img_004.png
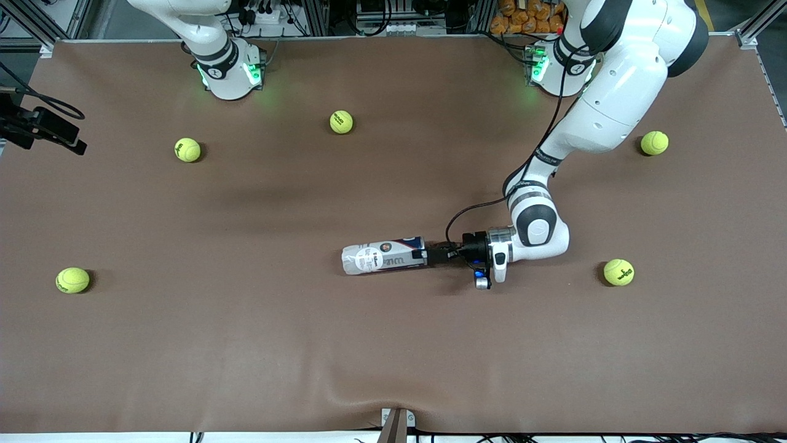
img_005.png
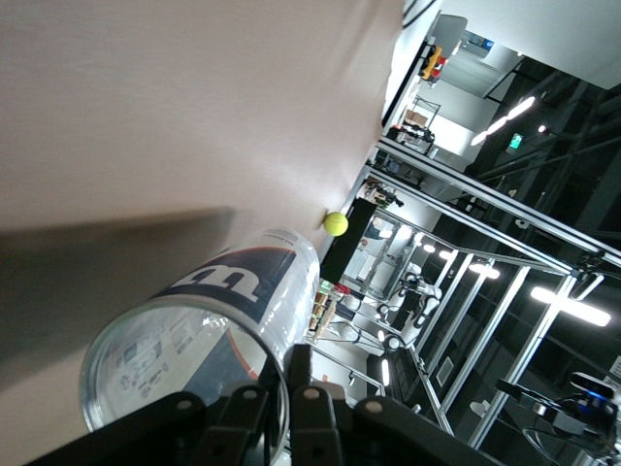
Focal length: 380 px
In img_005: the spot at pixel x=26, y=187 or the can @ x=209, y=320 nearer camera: the spot at pixel x=26, y=187
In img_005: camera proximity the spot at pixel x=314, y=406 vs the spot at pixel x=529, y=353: the spot at pixel x=314, y=406
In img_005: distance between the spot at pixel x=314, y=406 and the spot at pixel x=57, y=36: 5.0 inches
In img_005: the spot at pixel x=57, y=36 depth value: 4.0 inches
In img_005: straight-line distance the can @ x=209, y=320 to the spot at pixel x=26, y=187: 4.9 inches
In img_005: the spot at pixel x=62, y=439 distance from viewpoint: 8.5 inches
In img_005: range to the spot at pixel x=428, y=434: 3.9 inches
